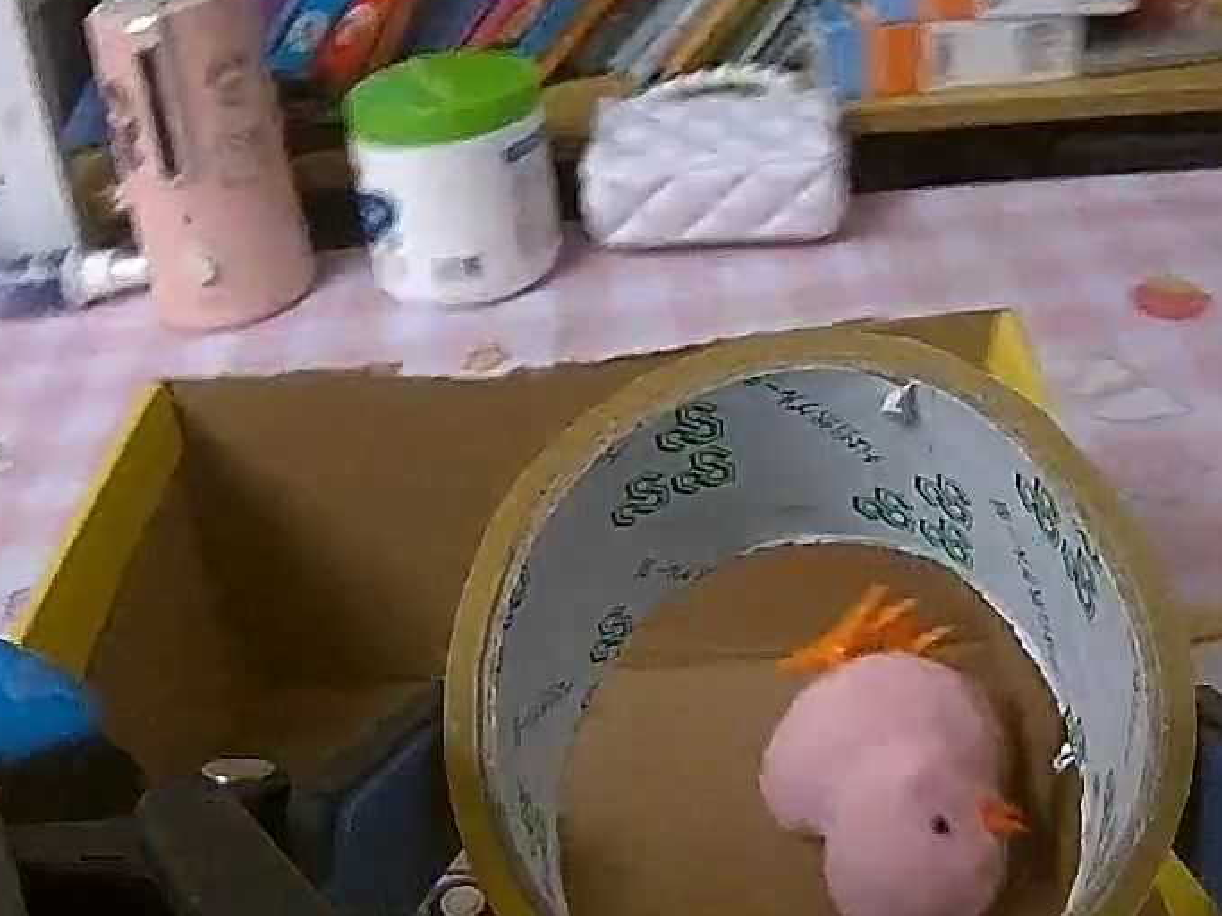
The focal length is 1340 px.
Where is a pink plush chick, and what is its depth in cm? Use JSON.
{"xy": [884, 763], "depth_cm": 31.7}
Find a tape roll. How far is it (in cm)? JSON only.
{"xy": [875, 439], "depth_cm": 14.8}
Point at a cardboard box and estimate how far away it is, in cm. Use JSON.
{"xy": [269, 553], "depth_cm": 37.3}
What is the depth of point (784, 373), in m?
0.141
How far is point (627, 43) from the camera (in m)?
0.750
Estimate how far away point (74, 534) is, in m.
0.286
